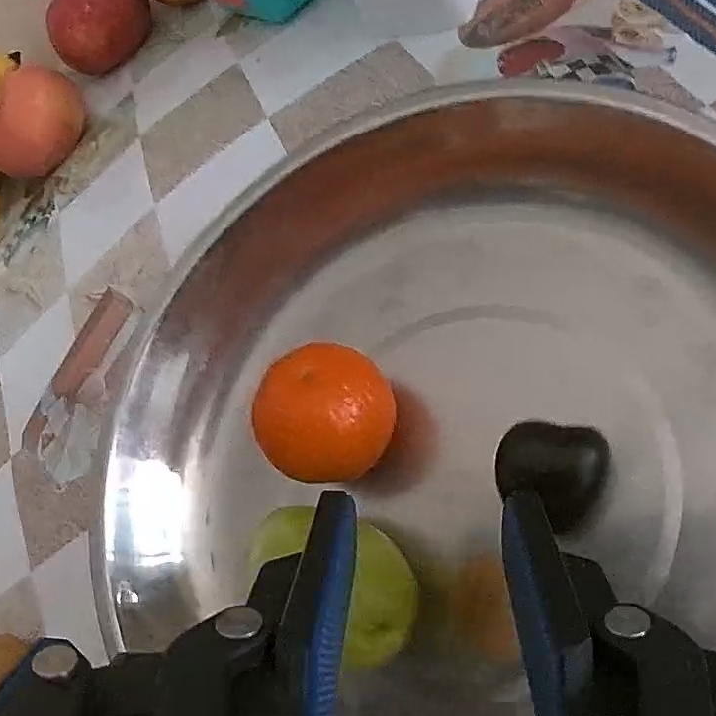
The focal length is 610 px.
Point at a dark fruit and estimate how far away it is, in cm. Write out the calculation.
Position in the image: (558, 461)
Edge pixels: (504, 434), (598, 496)
Span in pixels = sqrt((598 - 504)**2 + (496 - 434)**2) = 113 px
Actual span ~ 2.7 cm
Depth = focal length * actual span / span in pixels = 610 * 2.7 / 113 = 14.6 cm
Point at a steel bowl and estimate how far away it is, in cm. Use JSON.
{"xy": [524, 247], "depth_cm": 18.2}
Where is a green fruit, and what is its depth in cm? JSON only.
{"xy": [382, 613], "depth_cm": 14.2}
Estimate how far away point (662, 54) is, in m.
0.190
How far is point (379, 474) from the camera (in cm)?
17.9
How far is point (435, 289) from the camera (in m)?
0.191
